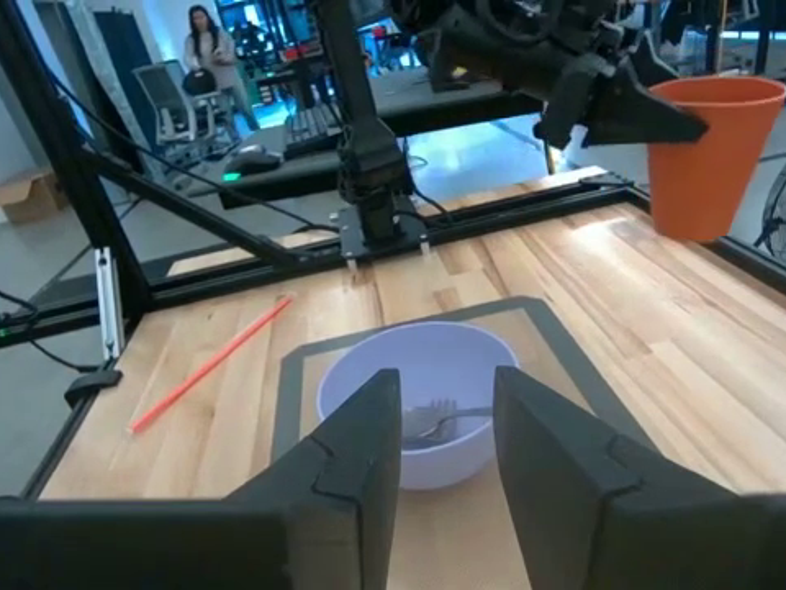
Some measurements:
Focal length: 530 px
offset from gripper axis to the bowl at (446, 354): right by 27 mm, then down by 145 mm
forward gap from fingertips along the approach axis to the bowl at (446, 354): 307 mm
